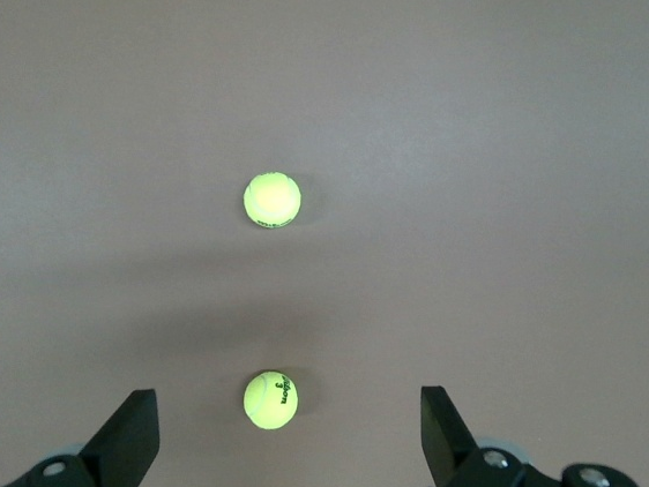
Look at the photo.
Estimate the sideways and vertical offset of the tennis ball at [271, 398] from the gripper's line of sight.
left 4.3 cm, then down 18.3 cm

